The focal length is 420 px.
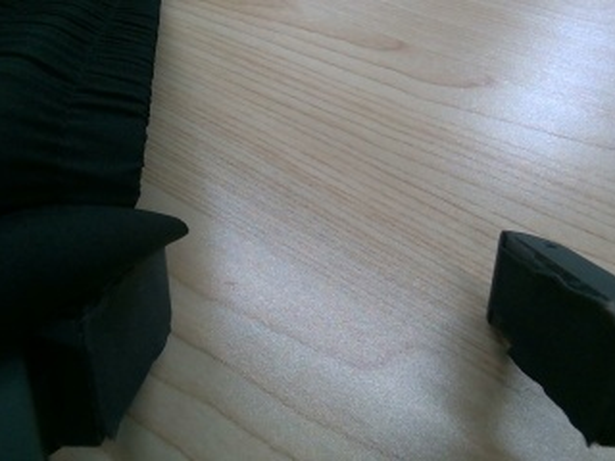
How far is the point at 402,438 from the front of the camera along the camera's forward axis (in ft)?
0.30

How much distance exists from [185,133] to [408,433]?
0.10 meters

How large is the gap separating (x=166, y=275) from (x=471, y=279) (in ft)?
0.25

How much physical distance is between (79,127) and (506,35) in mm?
151

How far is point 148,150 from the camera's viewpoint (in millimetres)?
129

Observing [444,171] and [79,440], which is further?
[444,171]

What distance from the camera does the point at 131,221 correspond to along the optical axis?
0.249 ft

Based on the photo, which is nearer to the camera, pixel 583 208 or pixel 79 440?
pixel 79 440

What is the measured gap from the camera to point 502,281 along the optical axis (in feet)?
0.28

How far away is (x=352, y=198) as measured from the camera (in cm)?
12.2

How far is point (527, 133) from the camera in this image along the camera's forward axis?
13.5 centimetres

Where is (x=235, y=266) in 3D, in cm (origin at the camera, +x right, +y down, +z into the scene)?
(-1.9, 0.9, 11.1)

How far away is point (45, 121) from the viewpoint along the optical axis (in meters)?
0.09

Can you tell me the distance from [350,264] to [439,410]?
0.132 ft

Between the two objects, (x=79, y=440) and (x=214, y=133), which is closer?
(x=79, y=440)

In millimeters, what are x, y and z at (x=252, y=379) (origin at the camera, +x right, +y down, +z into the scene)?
(-13, 35, 97)

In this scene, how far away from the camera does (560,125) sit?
5.39 inches

